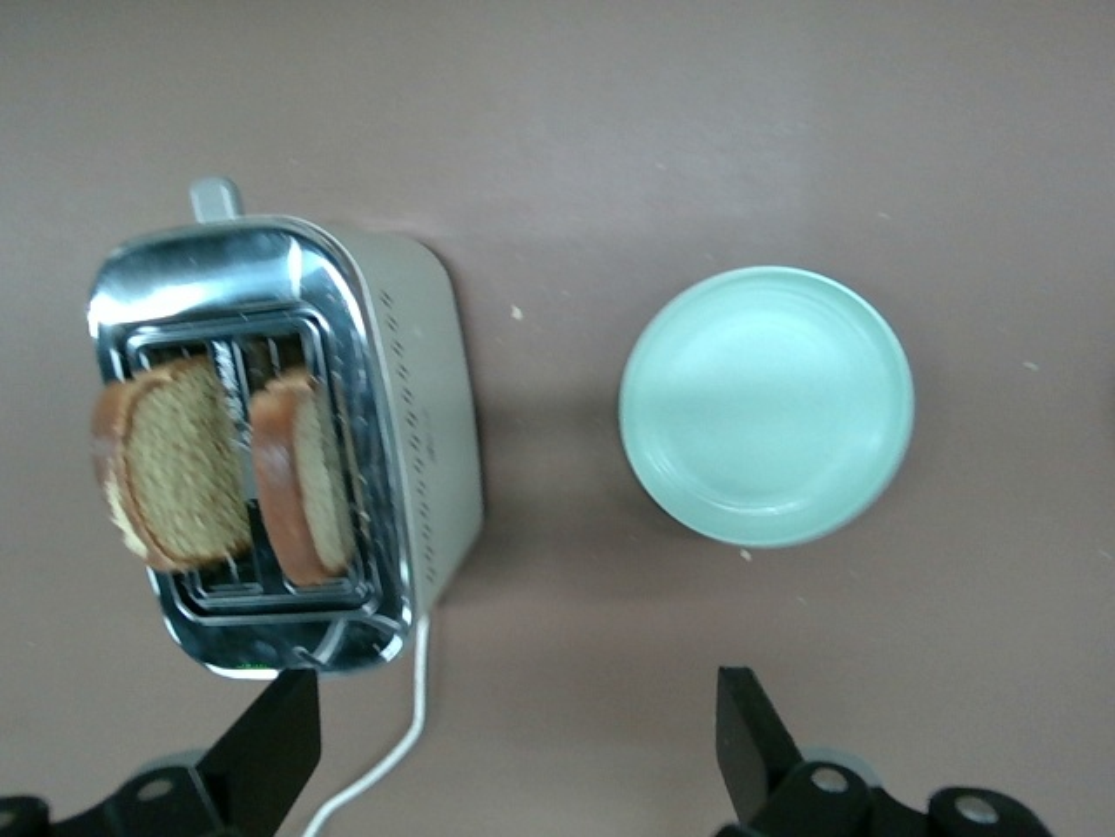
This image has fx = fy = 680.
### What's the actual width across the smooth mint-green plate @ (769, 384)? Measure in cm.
20.2 centimetres

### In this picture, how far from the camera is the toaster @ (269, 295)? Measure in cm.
32.8 centimetres

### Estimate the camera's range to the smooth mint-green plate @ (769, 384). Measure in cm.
48.6 centimetres

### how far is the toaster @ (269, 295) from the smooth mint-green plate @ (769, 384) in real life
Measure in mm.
334 millimetres

